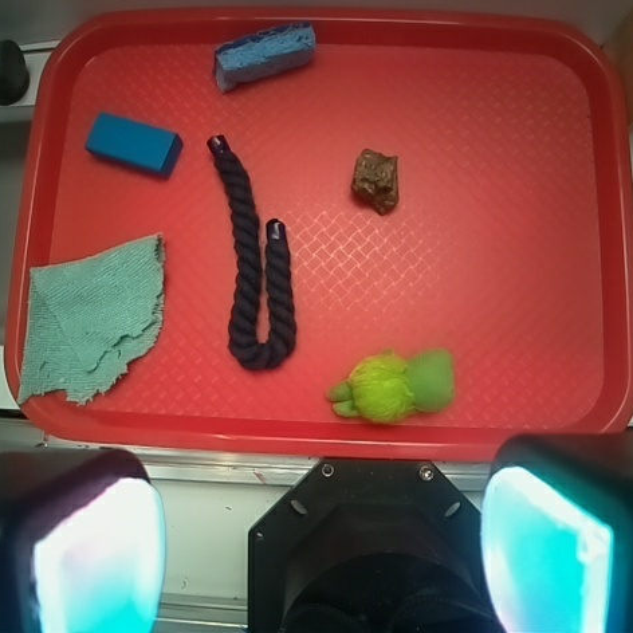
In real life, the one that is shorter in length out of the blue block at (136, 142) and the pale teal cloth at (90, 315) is the blue block.
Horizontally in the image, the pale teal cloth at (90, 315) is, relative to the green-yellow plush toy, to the left.
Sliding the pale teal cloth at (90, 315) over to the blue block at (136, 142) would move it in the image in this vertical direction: up.
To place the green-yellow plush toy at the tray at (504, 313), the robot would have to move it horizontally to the right in the image.
